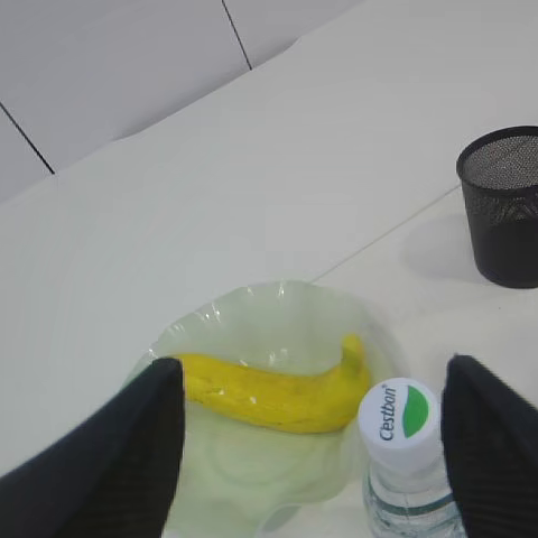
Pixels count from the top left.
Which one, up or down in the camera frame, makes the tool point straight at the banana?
In the picture, down.
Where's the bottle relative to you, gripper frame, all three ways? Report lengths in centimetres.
Should be 3.9 centimetres right, 9.6 centimetres down and 6.5 centimetres forward.
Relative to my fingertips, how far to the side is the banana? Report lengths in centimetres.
Should be 0.7 centimetres left.
